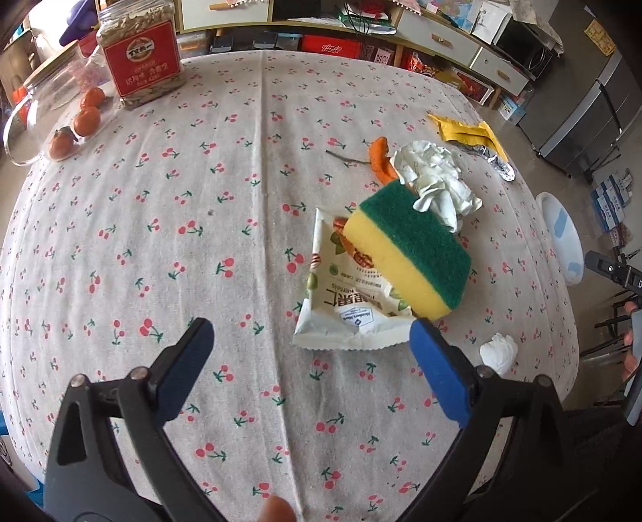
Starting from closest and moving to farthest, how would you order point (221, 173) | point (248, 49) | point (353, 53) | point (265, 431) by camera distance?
point (265, 431)
point (221, 173)
point (248, 49)
point (353, 53)

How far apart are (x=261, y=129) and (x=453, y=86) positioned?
1.289 meters

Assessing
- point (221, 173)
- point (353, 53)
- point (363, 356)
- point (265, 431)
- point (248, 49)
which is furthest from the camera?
point (353, 53)

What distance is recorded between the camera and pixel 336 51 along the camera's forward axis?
868 millimetres

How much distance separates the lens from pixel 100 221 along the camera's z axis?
15.0 centimetres

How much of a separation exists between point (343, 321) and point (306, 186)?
10.9 cm

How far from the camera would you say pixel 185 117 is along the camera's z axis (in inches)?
8.00

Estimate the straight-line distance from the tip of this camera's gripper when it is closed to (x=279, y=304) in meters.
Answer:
0.027

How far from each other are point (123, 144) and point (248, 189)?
0.524ft

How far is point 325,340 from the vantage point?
13.7 centimetres

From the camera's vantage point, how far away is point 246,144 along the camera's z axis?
0.195 m

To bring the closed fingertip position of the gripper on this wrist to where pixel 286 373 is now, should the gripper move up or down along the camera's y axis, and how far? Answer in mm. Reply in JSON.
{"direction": "down", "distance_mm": 37}

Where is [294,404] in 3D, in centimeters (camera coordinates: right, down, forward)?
(-0.9, 9.0, 12.7)

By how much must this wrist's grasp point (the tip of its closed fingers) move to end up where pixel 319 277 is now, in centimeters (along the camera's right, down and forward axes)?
(0.6, -1.9, 2.1)

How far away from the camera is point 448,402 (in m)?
0.067

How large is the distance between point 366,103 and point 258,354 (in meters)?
0.286

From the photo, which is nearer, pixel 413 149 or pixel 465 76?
pixel 413 149

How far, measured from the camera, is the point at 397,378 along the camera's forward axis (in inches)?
5.67

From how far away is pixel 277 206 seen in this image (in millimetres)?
177

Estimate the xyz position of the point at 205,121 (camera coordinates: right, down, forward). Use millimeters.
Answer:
(-103, -130, 203)

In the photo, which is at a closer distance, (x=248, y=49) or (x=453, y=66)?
(x=248, y=49)

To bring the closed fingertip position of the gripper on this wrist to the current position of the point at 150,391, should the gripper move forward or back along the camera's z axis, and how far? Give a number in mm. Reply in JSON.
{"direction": "back", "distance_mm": 75}

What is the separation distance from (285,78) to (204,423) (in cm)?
35.3

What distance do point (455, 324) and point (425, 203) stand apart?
3.84 inches

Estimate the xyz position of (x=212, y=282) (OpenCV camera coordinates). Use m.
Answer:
(-0.062, 0.019, 0.149)

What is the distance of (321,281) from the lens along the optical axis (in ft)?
0.497
